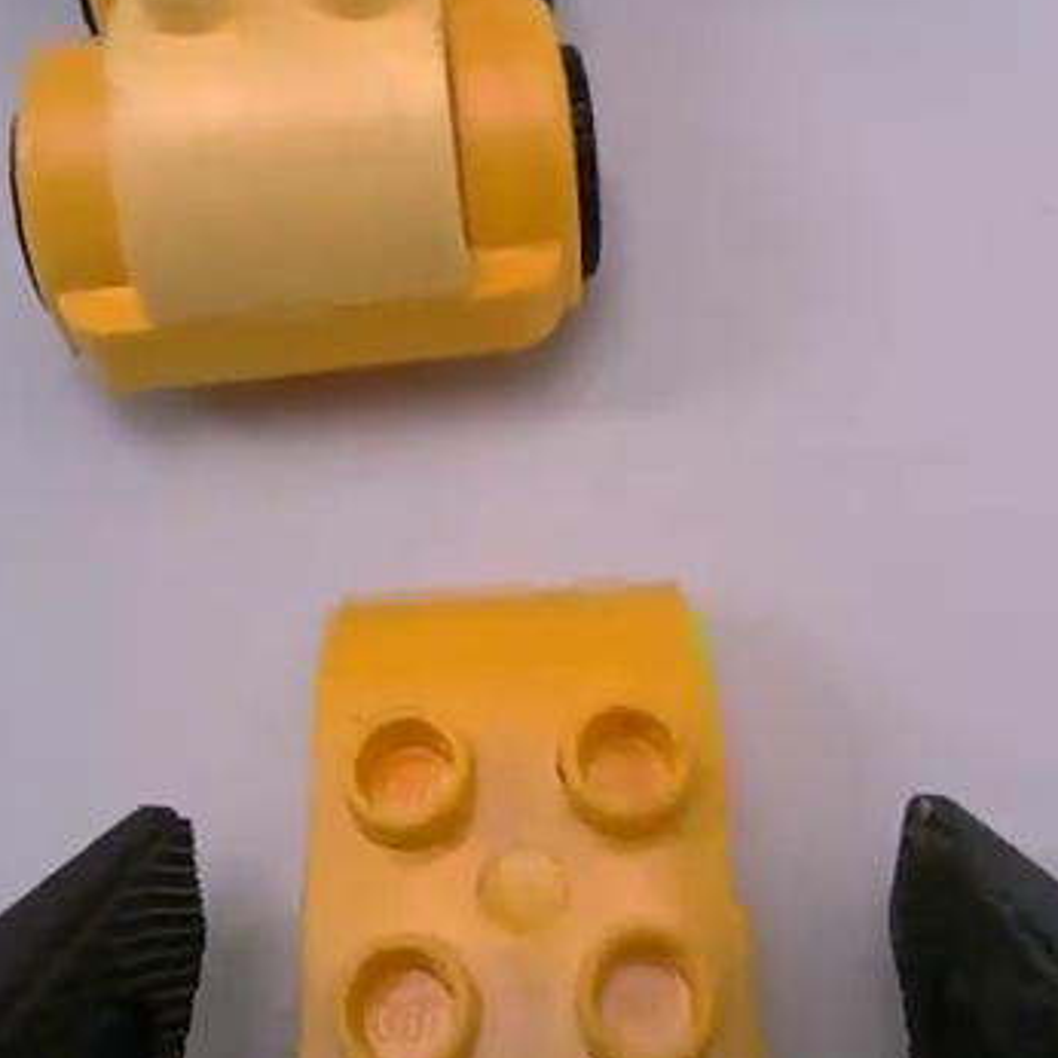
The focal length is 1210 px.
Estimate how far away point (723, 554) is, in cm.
12.5
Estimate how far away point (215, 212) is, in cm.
11.2
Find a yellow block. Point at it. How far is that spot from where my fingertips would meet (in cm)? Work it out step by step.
Where the fingertips would meet: at (541, 869), depth ~ 9.5 cm
Yellow block: at (524, 952), depth ~ 8.1 cm
Ahead = object depth - fingertip depth = 8.1 - 9.5 = -1.4 cm
Right of the fingertips ~ -0.1 cm
Down from the fingertips ~ 0.0 cm
Total distance = sqrt(ahead**2 + right**2 + down**2) = sqrt((-1.4)**2 + (-0.1)**2 + 0.0**2) = 1.4 cm
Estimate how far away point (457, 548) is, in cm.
12.7
